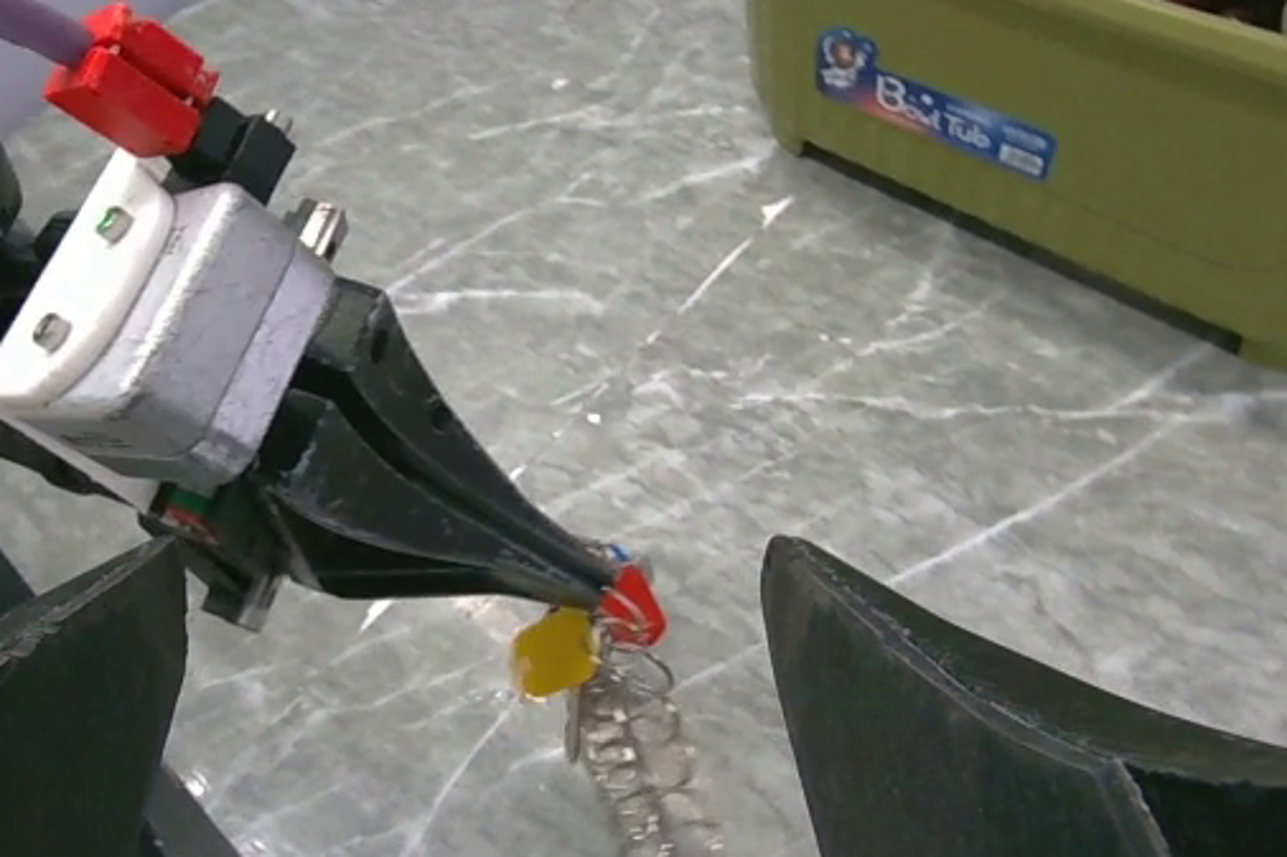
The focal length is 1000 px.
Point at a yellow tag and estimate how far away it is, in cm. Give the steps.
Position in the image: (553, 657)
Edges: (546, 617), (559, 692)
Span in the image = sqrt((559 - 546)^2 + (692 - 617)^2) = 76 px
True span: about 2.2 cm
Depth = focal length * true span / span in the image = 1000 * 2.2 / 76 = 28.9 cm
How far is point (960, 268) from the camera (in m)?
0.504
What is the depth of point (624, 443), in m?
0.489
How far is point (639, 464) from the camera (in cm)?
48.2
